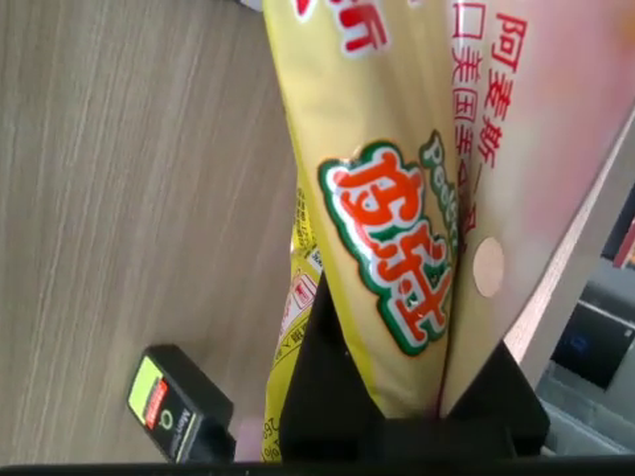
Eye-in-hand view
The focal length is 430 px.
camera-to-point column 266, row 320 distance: 48.0 centimeters
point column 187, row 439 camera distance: 35.5 centimeters
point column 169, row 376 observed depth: 38.0 centimeters
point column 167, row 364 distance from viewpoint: 39.2 centimeters
